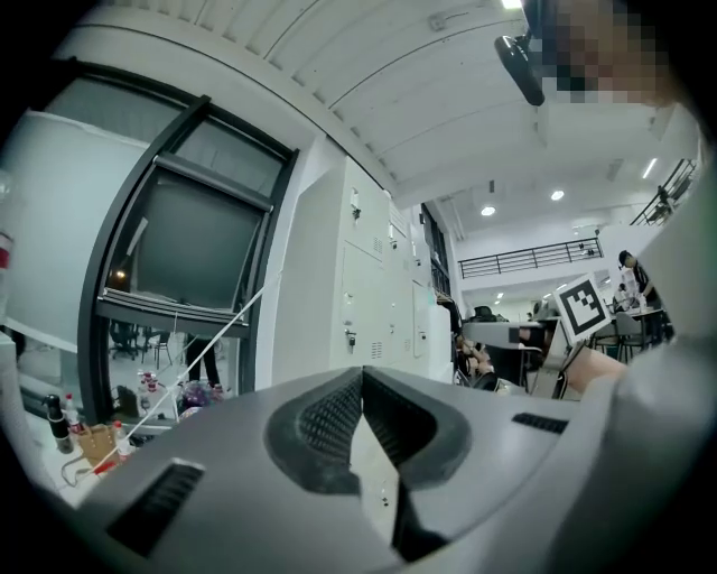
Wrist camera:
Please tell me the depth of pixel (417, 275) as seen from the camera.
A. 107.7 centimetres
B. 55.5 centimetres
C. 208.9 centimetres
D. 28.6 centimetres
A. 107.7 centimetres
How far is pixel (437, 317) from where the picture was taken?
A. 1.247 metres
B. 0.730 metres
A. 1.247 metres
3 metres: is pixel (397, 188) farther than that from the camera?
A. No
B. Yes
A. No
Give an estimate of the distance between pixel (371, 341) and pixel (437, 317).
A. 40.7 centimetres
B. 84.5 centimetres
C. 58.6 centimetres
B. 84.5 centimetres
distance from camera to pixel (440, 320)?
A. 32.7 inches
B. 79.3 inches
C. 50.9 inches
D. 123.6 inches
C. 50.9 inches
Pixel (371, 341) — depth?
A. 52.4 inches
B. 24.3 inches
B. 24.3 inches
